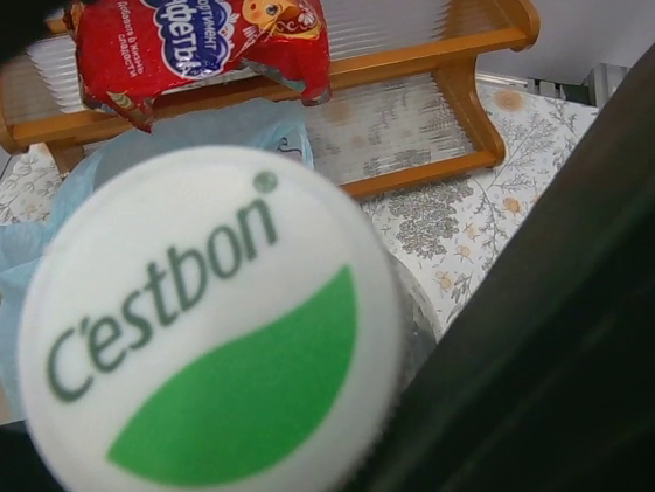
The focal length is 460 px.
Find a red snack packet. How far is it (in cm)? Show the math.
Location: (148, 43)
Opposite edges: (77, 60), (328, 60)
Size in pixels = 328 − 77 = 251 px
Physical size ≈ 19.1 cm
Distance = focal length × physical size / size in pixels = 460 × 19.1 / 251 = 35.0 cm
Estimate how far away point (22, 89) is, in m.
0.390
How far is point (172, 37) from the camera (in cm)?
32.9
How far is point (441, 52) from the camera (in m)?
0.432
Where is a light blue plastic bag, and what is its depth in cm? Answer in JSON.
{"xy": [259, 124], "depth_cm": 41.4}
